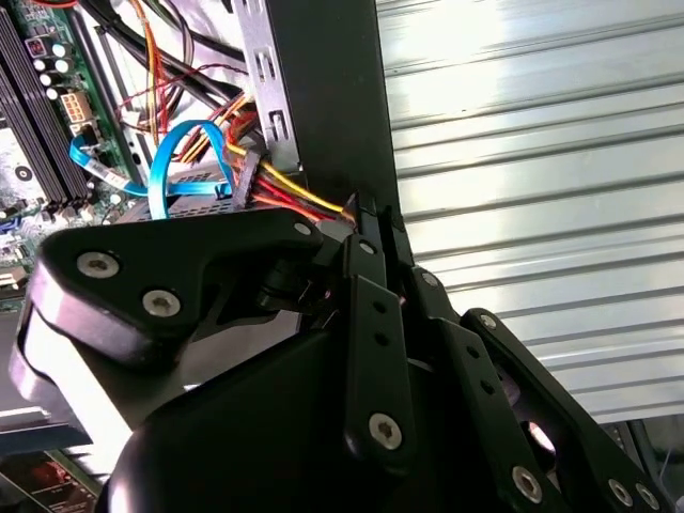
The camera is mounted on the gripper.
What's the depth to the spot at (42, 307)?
Roughly 67 mm from the viewpoint.
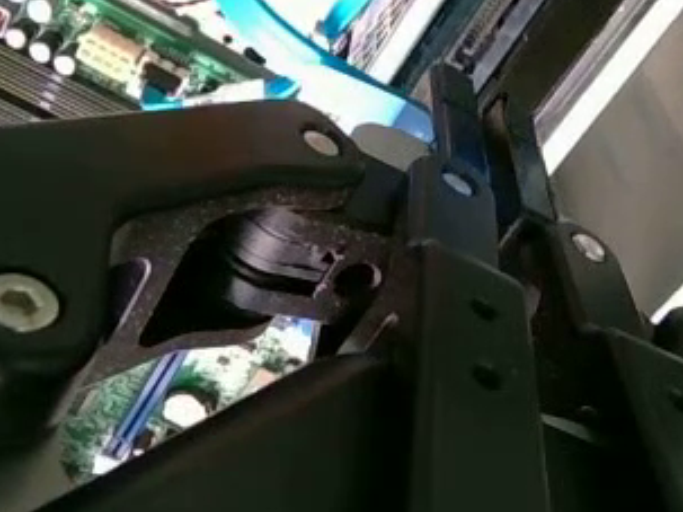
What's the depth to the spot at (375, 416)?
Roughly 85 mm from the viewpoint.
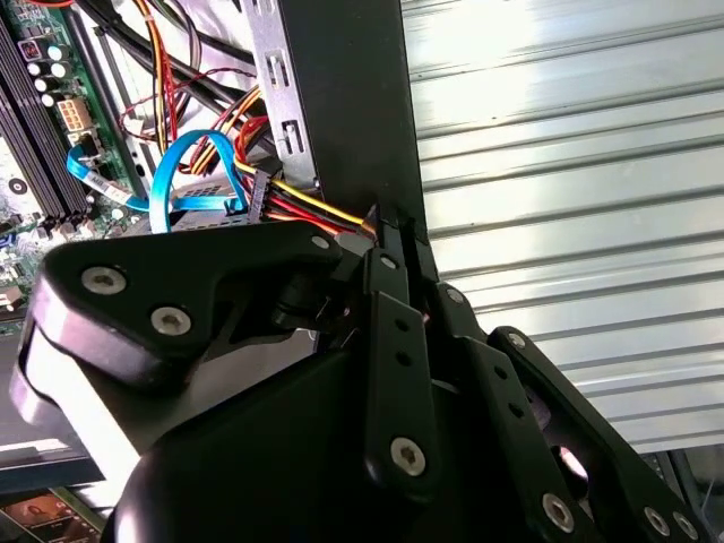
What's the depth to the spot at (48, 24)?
Roughly 268 mm from the viewpoint.
